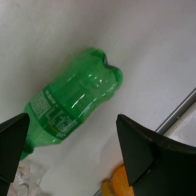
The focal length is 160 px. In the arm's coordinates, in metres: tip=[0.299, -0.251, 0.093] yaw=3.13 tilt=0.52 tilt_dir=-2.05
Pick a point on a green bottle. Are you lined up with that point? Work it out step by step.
Green bottle: at (73, 102)
Spot straight below the gripper: (68, 109)
Gap right in the image ≈ 0.005 m
Gap up in the image ≈ 0.007 m
Image right, in the arm's axes = (cos(yaw), sin(yaw)) = (cos(3.13), sin(3.13)) = (-1.000, 0.012)
Image up, in the arm's axes = (-sin(yaw), cos(yaw)) = (-0.012, -1.000)
Move = gap right × image right + gap up × image up = 0.005 × (-1.000, 0.012) + 0.007 × (-0.012, -1.000) = (-0.005, -0.007) m
Goal = tip + move = (0.299, -0.251) + (-0.005, -0.007) = (0.294, -0.258) m
Length of the move = √((-0.005)² + (-0.007)²) = 0.009 m
Lined up (within 0.02 m)? 0.009 < 0.02, so yes
